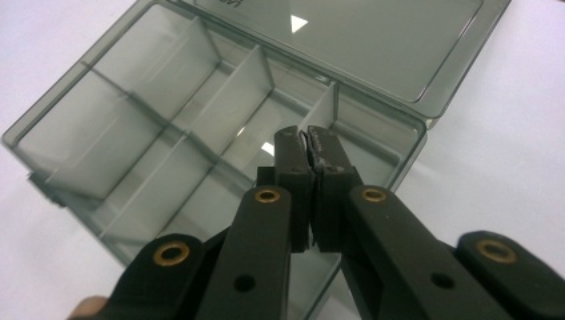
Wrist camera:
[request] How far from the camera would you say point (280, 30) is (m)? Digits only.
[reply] 0.211
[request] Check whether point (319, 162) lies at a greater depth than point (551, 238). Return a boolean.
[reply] False
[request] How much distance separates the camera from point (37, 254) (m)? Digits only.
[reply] 0.184
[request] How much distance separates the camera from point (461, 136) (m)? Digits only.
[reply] 0.166
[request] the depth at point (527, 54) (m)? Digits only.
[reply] 0.177
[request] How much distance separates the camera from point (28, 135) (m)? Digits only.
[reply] 0.173
